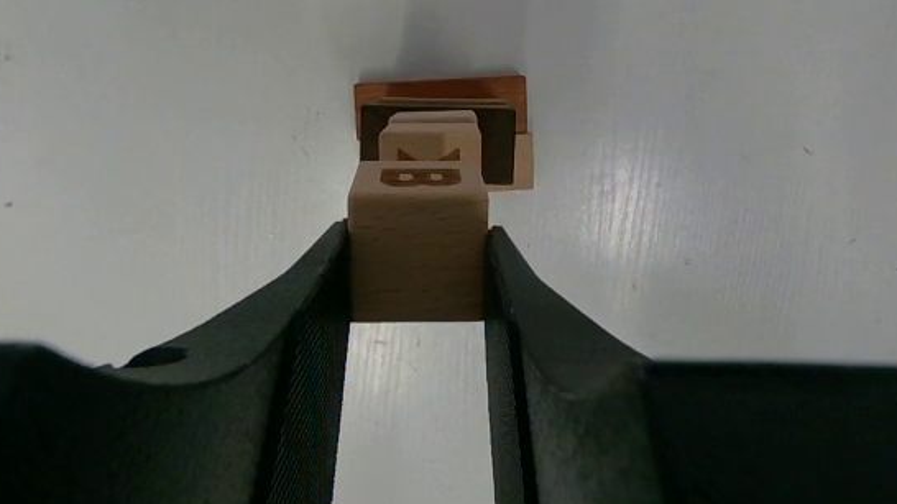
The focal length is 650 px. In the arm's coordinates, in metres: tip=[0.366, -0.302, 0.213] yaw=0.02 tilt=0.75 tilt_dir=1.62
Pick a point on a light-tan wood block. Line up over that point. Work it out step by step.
Light-tan wood block: at (416, 247)
Where the gripper would land: (420, 236)
Gap right in the image ≈ 0.000 m
Gap up in the image ≈ 0.000 m
Image right, in the arm's axes = (cos(yaw), sin(yaw)) = (cos(0.02), sin(0.02)) = (1.000, 0.020)
Image up, in the arm's axes = (-sin(yaw), cos(yaw)) = (-0.020, 1.000)
Move = gap right × image right + gap up × image up = 0.000 × (1.000, 0.020) + 0.000 × (-0.020, 1.000) = (0.000, 0.000) m
New position = tip + move = (0.366, -0.302) + (0.000, 0.000) = (0.366, -0.302) m
Distance to move = √(0.000² + 0.000²) = 0.000 m
Lined up to begin with (within 0.02 m)? 0.000 < 0.02, so yes
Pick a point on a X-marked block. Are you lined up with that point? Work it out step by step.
X-marked block: at (424, 143)
Where the gripper would land: (420, 236)
Gap right in the image ≈ -0.002 m
Gap up in the image ≈ 0.017 m
Image right, in the arm's axes = (cos(yaw), sin(yaw)) = (cos(0.02), sin(0.02)) = (1.000, 0.020)
Image up, in the arm's axes = (-sin(yaw), cos(yaw)) = (-0.020, 1.000)
Move = gap right × image right + gap up × image up = -0.002 × (1.000, 0.020) + 0.017 × (-0.020, 1.000) = (-0.002, 0.017) m
New position = tip + move = (0.366, -0.302) + (-0.002, 0.017) = (0.364, -0.285) m
Distance to move = √((-0.002)² + 0.017²) = 0.017 m
Lined up (within 0.02 m)? 0.017 < 0.02, so yes
